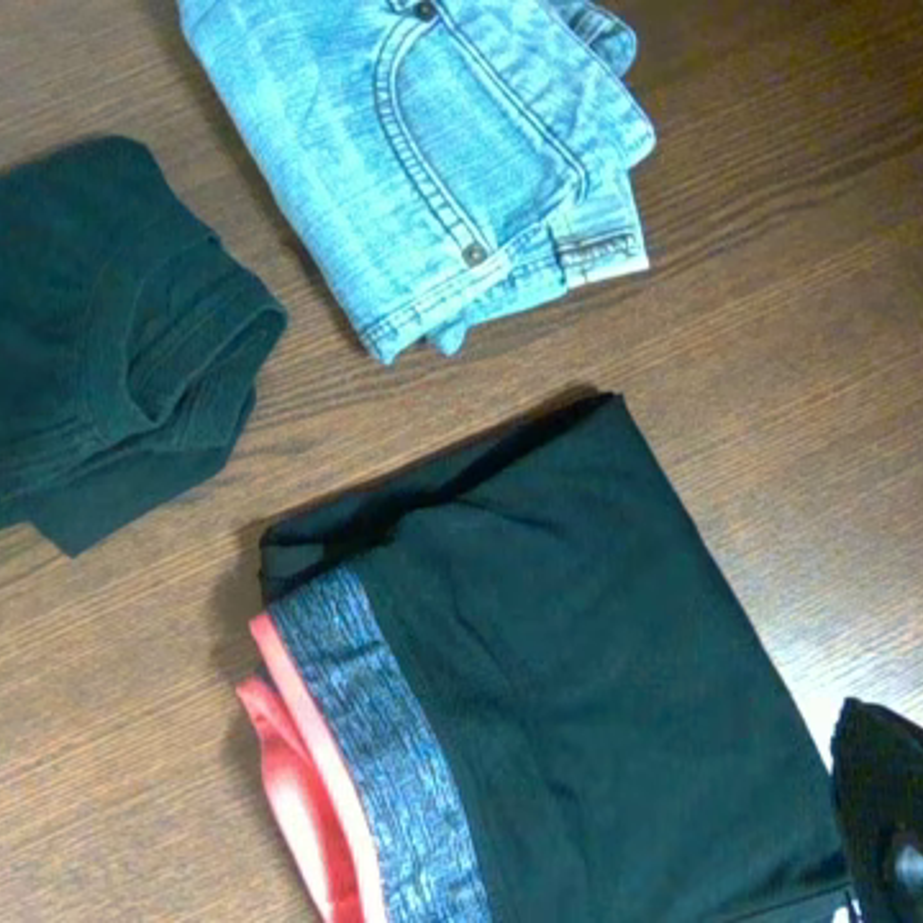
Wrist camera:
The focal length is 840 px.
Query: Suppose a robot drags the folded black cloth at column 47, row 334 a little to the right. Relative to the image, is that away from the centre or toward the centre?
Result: toward the centre
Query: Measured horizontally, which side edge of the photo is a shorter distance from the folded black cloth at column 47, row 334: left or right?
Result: left
